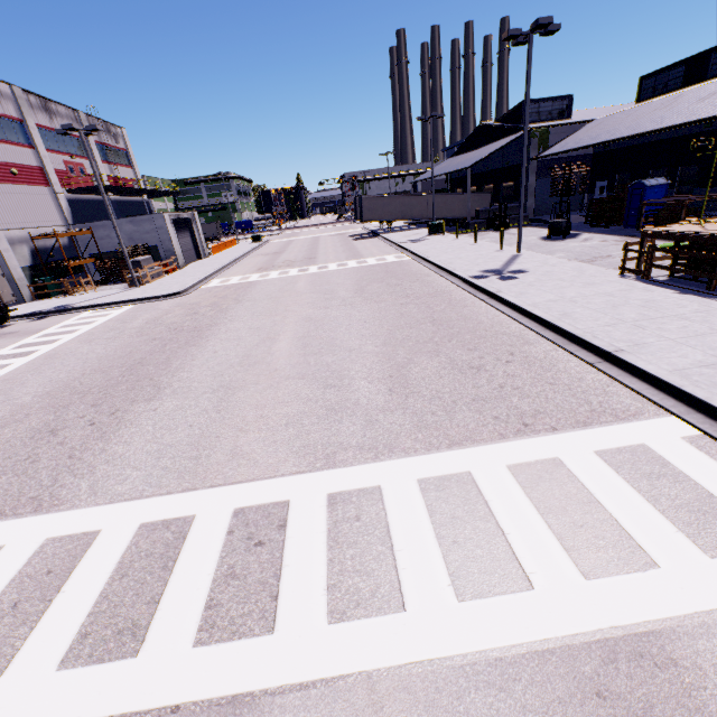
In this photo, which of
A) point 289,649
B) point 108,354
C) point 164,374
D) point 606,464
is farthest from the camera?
point 108,354

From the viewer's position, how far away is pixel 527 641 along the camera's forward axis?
11.2ft

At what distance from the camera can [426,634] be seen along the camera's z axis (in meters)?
3.56

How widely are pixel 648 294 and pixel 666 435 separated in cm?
762

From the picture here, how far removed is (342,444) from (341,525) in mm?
1810

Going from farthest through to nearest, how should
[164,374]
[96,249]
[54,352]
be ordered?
[96,249]
[54,352]
[164,374]

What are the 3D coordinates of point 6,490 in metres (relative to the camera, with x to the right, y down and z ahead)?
(-6.40, 2.39, 6.52)

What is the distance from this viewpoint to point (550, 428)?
246 inches

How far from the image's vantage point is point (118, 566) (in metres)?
4.73

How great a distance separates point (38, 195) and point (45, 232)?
14.0 feet

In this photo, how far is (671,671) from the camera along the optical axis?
10.1 ft

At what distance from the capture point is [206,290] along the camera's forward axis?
22.8 m

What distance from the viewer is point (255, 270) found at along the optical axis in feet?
93.5

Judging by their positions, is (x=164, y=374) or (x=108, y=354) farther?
(x=108, y=354)

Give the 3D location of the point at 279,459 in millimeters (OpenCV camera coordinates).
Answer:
(-1401, 1799, 6359)

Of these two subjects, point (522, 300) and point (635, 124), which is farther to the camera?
point (635, 124)

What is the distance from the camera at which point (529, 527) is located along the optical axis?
4523mm

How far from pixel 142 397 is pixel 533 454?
9.27 m

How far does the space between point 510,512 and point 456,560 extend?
3.48 feet

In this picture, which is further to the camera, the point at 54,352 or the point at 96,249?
the point at 96,249

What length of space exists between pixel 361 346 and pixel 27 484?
795 cm

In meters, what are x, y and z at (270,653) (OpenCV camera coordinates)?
(-0.88, 2.94, 3.58)

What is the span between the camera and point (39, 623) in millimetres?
4148
